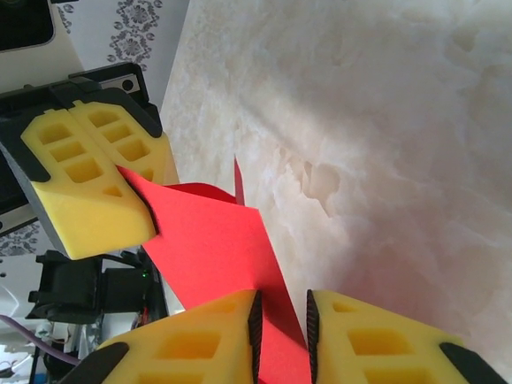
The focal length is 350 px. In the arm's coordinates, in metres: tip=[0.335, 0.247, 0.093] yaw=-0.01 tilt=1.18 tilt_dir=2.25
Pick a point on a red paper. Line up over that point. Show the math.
Red paper: at (210, 250)
Going straight down, the gripper lands at: (286, 306)
Offset right in the picture: about -0.019 m
Offset up in the picture: about 0.016 m
Picture right, in the arm's axes = (cos(yaw), sin(yaw)) = (cos(-0.01), sin(-0.01)) = (1.000, -0.010)
Picture up, in the arm's axes = (-sin(yaw), cos(yaw)) = (0.010, 1.000)
Move = offset right * picture right + offset up * picture up = -0.019 * (1.000, -0.010) + 0.016 * (0.010, 1.000) = (-0.019, 0.016) m
Target = tip + move = (0.335, 0.247) + (-0.019, 0.016) = (0.316, 0.263) m
Length of the move = sqrt((-0.019)^2 + 0.016^2) = 0.025 m
Lined up before the move (within 0.02 m)? 0.025 >= 0.02, so no
